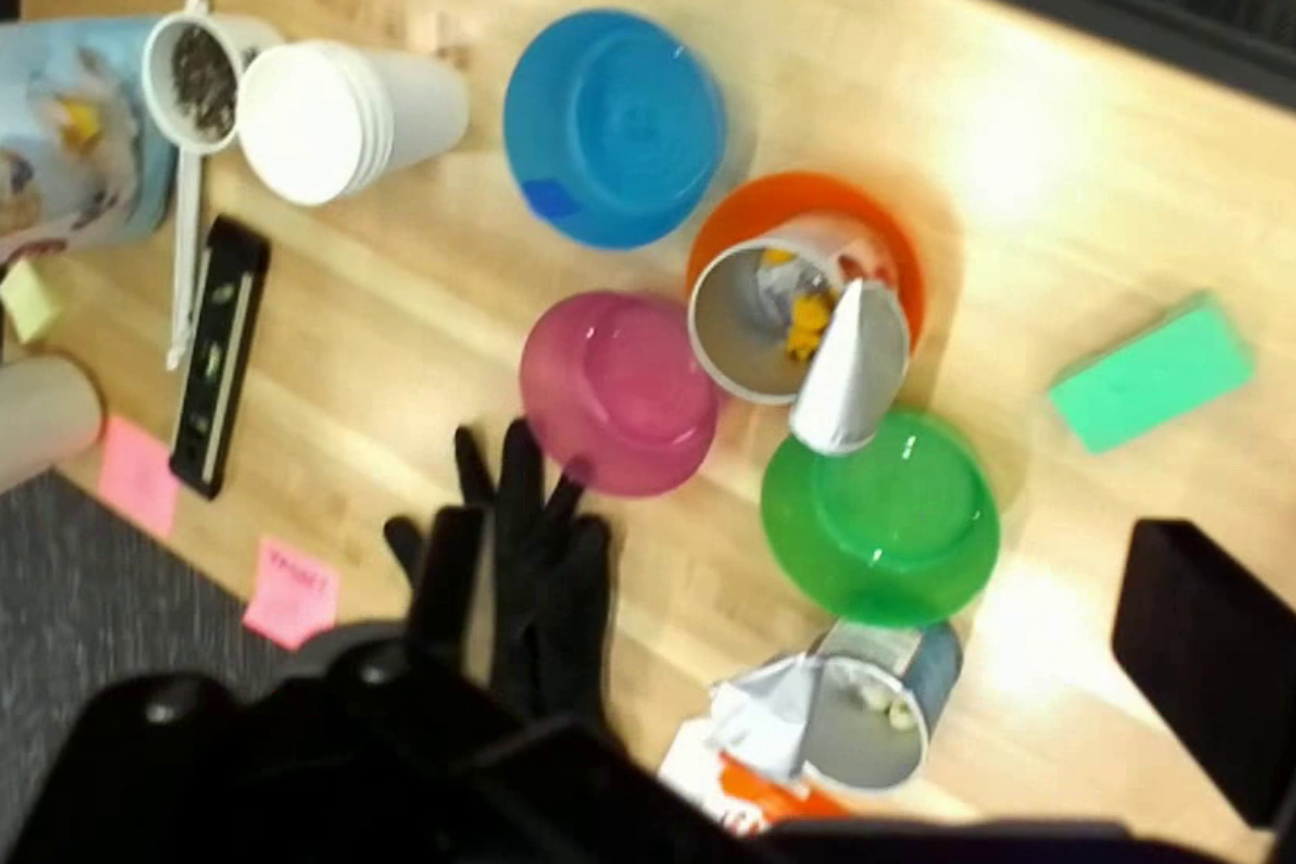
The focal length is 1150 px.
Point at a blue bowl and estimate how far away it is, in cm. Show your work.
Position in the image: (615, 126)
Endpoints: (544, 220), (677, 42)
Size in the image = sqrt((677 - 544)^2 + (220 - 42)^2) = 222 px
True size: about 11.4 cm
Distance from the camera = focal length * true size / size in the image = 1150 * 11.4 / 222 = 59.1 cm
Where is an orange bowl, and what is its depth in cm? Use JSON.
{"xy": [811, 198], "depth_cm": 54.4}
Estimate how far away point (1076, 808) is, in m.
0.619
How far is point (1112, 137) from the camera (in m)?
0.508
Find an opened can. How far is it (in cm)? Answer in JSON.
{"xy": [867, 720], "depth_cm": 60.1}
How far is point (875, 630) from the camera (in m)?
0.588
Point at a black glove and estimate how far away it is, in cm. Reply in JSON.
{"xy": [536, 567], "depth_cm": 69.6}
